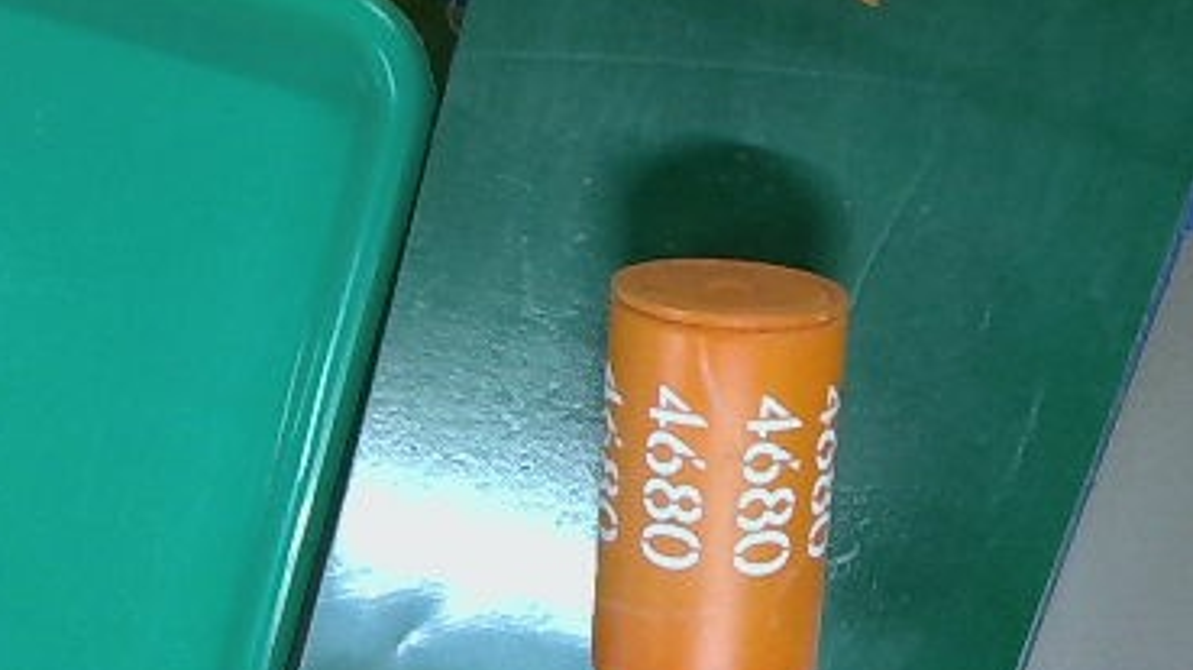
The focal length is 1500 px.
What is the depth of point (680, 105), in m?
0.30
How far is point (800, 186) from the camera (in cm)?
30.0
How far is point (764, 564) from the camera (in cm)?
27.7
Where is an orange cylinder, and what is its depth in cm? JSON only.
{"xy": [725, 351], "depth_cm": 26.5}
